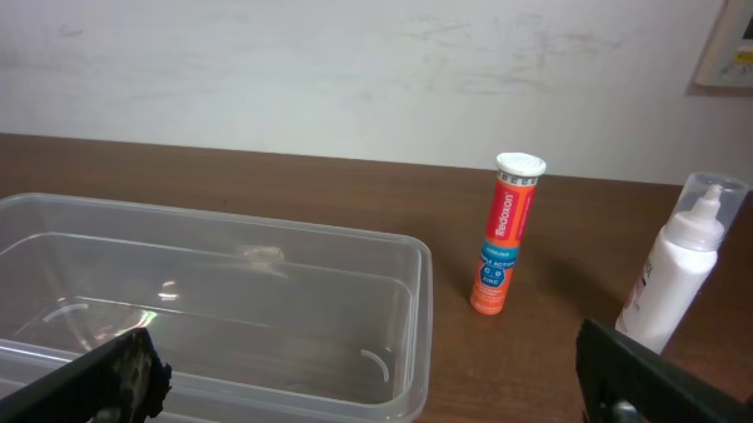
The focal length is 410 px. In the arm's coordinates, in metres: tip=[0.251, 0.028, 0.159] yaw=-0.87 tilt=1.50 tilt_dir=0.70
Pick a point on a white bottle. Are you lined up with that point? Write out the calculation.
White bottle: at (682, 259)
Going straight down, the gripper lands: below the image
Gap right in the image ≈ 0.217 m
Gap up in the image ≈ 0.145 m
Image right, in the arm's axes = (cos(yaw), sin(yaw)) = (cos(-0.87), sin(-0.87)) = (0.645, -0.764)
Image up, in the arm's axes = (-sin(yaw), cos(yaw)) = (0.764, 0.645)
Move = gap right × image right + gap up × image up = 0.217 × (0.645, -0.764) + 0.145 × (0.764, 0.645) = (0.251, -0.072) m
New position = tip + move = (0.251, 0.028) + (0.251, -0.072) = (0.502, -0.044) m
Distance to move = √(0.251² + (-0.072)²) = 0.261 m
Lined up (within 0.02 m)? 0.261 ≥ 0.02, so no
